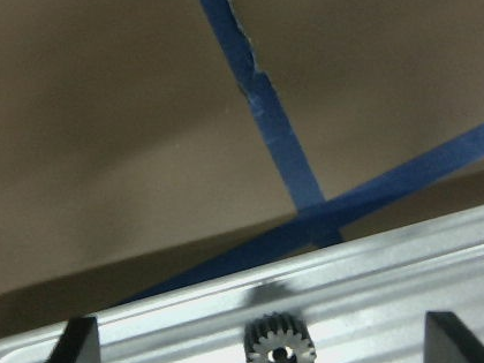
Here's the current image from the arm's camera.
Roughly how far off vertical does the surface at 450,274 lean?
~90°

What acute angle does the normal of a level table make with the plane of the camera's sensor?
~81°

